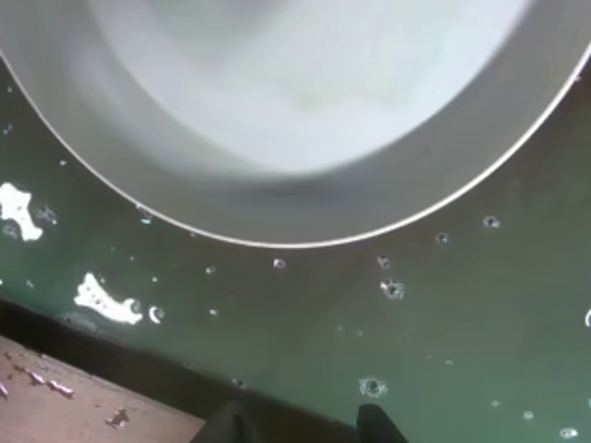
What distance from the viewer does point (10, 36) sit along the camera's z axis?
0.683 feet

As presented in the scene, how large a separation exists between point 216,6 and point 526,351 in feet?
0.47

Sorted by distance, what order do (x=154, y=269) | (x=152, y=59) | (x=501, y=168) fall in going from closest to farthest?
(x=501, y=168) < (x=152, y=59) < (x=154, y=269)

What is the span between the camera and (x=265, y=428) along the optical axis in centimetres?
24.2

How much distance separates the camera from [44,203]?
0.800ft

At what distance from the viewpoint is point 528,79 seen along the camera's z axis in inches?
6.38

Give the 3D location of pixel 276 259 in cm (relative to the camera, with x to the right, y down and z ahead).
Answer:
(-0.7, 1.3, 21.2)

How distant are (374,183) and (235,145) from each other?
0.05 meters

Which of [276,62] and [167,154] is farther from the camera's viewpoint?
[167,154]

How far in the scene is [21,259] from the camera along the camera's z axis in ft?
0.85

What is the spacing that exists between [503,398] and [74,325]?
0.17 m

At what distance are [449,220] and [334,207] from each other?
0.04 metres

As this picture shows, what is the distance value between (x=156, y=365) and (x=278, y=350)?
0.06m

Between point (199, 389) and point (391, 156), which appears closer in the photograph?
point (391, 156)

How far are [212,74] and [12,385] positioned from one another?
196mm

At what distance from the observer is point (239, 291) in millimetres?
223

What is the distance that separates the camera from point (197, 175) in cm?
21.1

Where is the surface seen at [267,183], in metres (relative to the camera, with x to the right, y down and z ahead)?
(-0.009, -0.013, 0.202)

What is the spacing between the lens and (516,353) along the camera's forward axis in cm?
19.2

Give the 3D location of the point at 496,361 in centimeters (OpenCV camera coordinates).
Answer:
(6.4, 4.5, 19.5)

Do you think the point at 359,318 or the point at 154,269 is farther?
the point at 154,269

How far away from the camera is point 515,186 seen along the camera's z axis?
173 millimetres

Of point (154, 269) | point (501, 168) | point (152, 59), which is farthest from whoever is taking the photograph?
point (154, 269)
